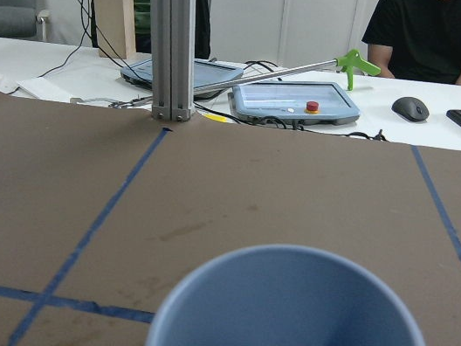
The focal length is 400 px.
Do you know how wide the mouse is? Give it in m.
Answer: About 0.089 m
What's the depth of the mouse in this frame? Give it in m.
Answer: About 1.016 m
